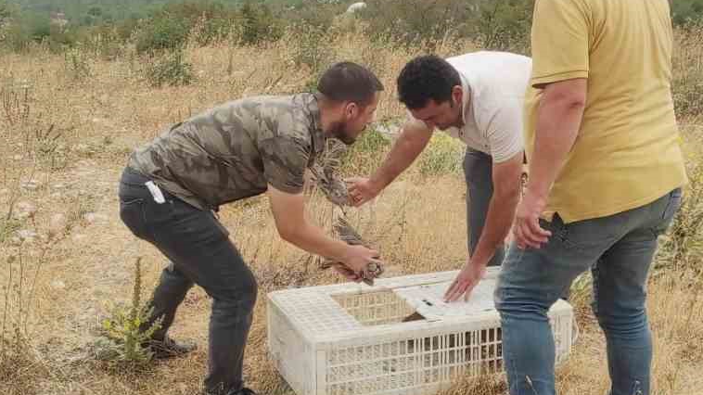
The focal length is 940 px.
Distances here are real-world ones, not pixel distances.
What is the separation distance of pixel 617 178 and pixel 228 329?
151 cm

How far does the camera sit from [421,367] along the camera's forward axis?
3.38 meters

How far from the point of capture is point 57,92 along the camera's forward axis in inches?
370

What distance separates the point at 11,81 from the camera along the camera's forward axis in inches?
367

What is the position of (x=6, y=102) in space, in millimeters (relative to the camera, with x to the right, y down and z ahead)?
(-2697, -747, 7678)

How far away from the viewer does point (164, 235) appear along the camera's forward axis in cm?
331

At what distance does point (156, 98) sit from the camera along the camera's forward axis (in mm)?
9197

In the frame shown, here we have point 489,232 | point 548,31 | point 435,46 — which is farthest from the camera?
point 435,46

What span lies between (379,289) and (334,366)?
0.52m

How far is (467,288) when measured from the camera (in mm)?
3415

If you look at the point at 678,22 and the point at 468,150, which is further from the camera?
the point at 678,22

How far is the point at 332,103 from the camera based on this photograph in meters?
3.08

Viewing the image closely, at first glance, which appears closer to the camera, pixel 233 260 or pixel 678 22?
pixel 233 260

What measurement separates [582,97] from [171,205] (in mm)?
1502

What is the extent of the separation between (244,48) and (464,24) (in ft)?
10.6

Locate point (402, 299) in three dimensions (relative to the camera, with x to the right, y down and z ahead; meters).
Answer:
(0.20, 0.41, 3.75)

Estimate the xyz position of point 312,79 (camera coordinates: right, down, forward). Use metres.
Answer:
(-0.38, -1.16, 9.32)

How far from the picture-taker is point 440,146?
6860 mm

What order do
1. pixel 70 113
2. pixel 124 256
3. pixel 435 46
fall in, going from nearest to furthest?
pixel 124 256
pixel 70 113
pixel 435 46

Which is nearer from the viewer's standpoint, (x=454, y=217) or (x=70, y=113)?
(x=454, y=217)

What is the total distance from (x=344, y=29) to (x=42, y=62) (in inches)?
155

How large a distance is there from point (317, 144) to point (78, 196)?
3.57 metres

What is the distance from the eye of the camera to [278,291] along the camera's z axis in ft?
12.5
